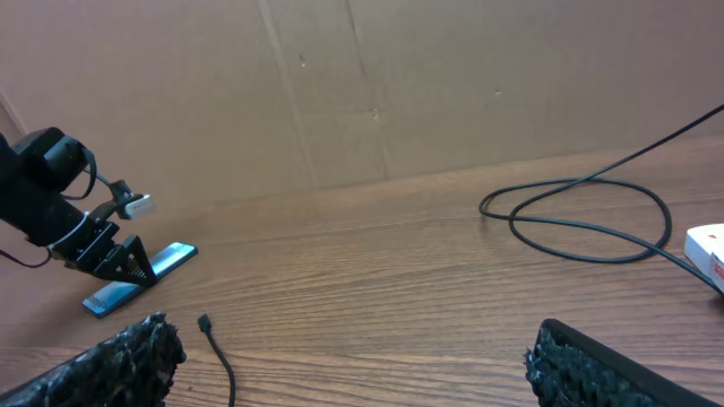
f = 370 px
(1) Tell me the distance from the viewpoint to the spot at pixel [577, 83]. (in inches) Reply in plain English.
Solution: The spot at pixel [577, 83] is at a depth of 20.2 inches.
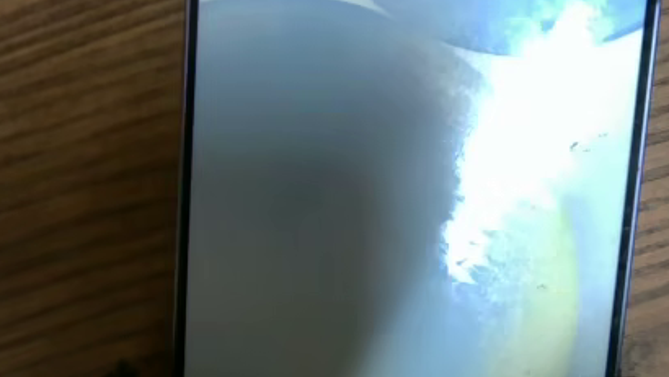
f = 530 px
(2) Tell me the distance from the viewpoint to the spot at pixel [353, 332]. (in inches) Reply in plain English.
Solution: The spot at pixel [353, 332] is at a depth of 3.4 inches.
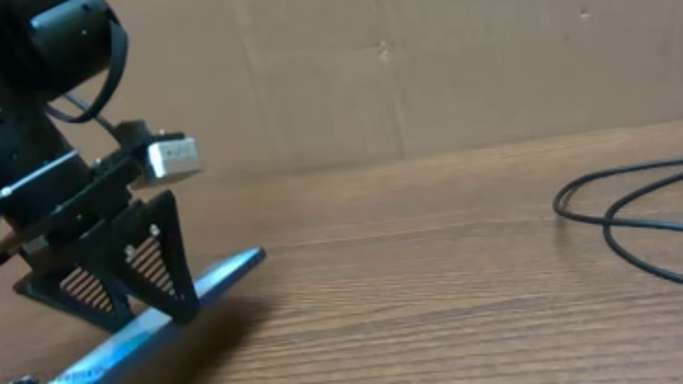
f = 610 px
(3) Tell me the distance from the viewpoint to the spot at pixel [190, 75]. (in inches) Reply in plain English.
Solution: The spot at pixel [190, 75] is at a depth of 27.0 inches.
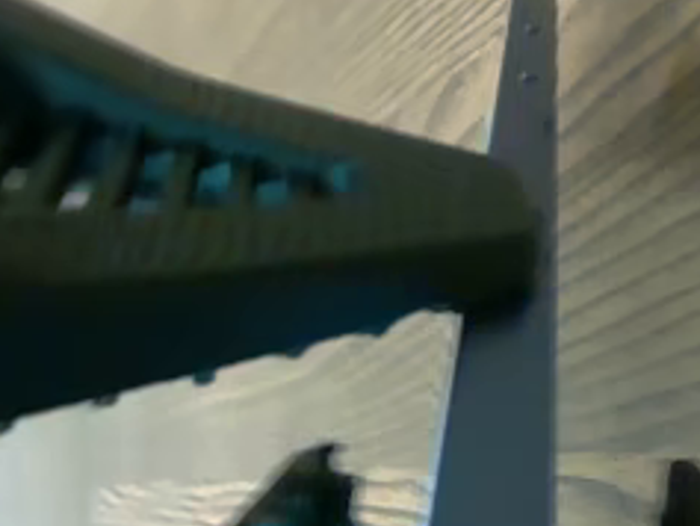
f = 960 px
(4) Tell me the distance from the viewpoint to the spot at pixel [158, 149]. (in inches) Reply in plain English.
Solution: The spot at pixel [158, 149] is at a depth of 3.1 inches.
